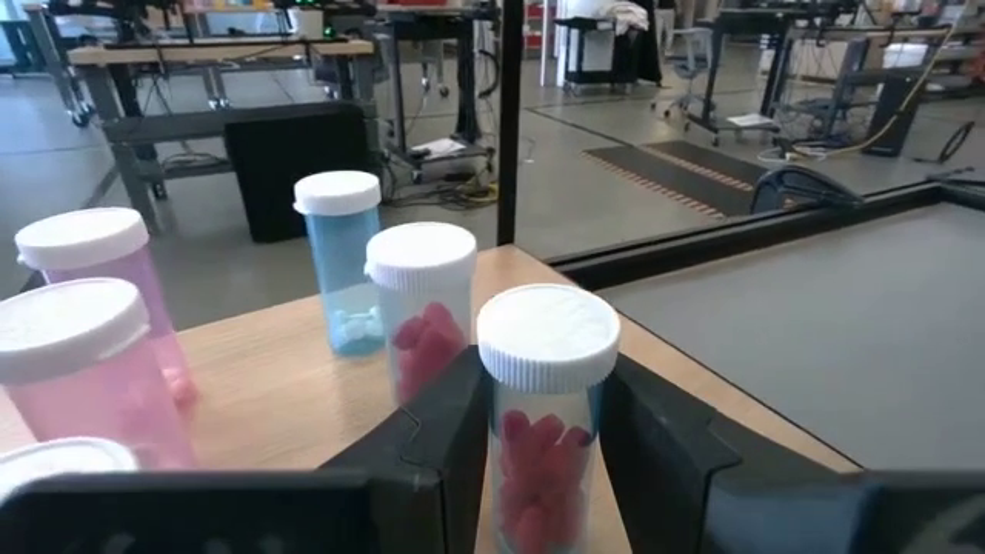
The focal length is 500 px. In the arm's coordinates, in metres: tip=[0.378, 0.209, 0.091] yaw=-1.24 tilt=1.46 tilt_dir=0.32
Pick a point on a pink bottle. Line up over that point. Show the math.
Pink bottle: pixel (542, 403)
Where the gripper would land: (542, 369)
Gap right in the picture ≈ -0.002 m
Gap up in the picture ≈ -0.019 m
Picture right, in the arm's axes = (cos(yaw), sin(yaw)) = (cos(-1.24), sin(-1.24)) = (0.325, -0.946)
Picture up, in the arm's axes = (-sin(yaw), cos(yaw)) = (0.946, 0.325)
Move = gap right × picture right + gap up × picture up = -0.002 × (0.325, -0.946) + (-0.019) × (0.946, 0.325) = (-0.019, -0.004) m
Target = tip + move = (0.378, 0.209) + (-0.019, -0.004) = (0.359, 0.205) m
Length of the move = √((-0.019)² + (-0.004)²) = 0.019 m
Already lined up (within 0.02 m)? 0.019 < 0.02, so yes
